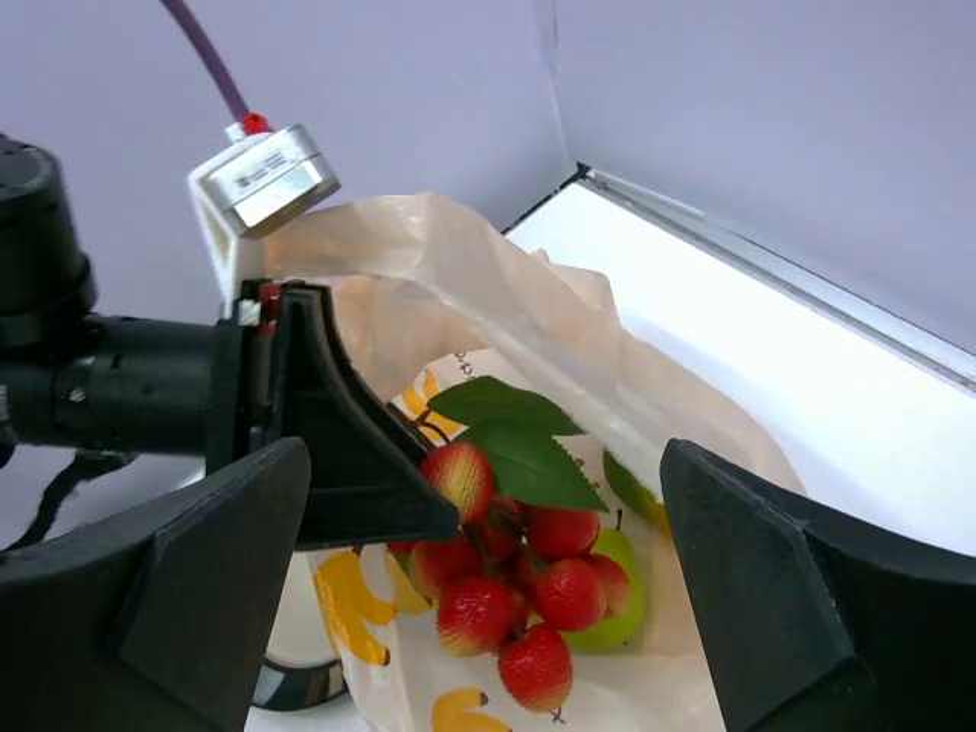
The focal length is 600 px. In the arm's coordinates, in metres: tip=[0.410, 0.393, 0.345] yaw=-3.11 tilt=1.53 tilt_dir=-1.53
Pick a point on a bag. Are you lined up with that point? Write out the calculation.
Bag: pixel (412, 258)
Where the gripper would land if lowered vertically: (642, 693)
Error right in the image ≈ -0.033 m
Error up in the image ≈ 0.096 m
Image right, in the arm's axes = (cos(yaw), sin(yaw)) = (cos(-3.11), sin(-3.11)) = (-1.000, -0.032)
Image up, in the arm's axes = (-sin(yaw), cos(yaw)) = (0.032, -1.000)
Move = error right × image right + error up × image up = -0.033 × (-1.000, -0.032) + 0.096 × (0.032, -1.000) = (0.036, -0.095) m
New position = tip + move = (0.410, 0.393) + (0.036, -0.095) = (0.446, 0.298) m
Length of the move = √(0.036² + (-0.095)²) = 0.102 m
Lined up (within 0.02 m)? 0.102 ≥ 0.02, so no
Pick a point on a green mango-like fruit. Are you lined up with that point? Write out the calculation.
Green mango-like fruit: pixel (612, 632)
Where the gripper would land if lowered vertically: (642, 693)
Error right in the image ≈ -0.012 m
Error up in the image ≈ 0.032 m
Image right, in the arm's axes = (cos(yaw), sin(yaw)) = (cos(-3.11), sin(-3.11)) = (-1.000, -0.032)
Image up, in the arm's axes = (-sin(yaw), cos(yaw)) = (0.032, -1.000)
Move = error right × image right + error up × image up = -0.012 × (-1.000, -0.032) + 0.032 × (0.032, -1.000) = (0.013, -0.032) m
New position = tip + move = (0.410, 0.393) + (0.013, -0.032) = (0.423, 0.361) m
Length of the move = √(0.013² + (-0.032)²) = 0.035 m
Lined up (within 0.02 m)? 0.035 ≥ 0.02, so no
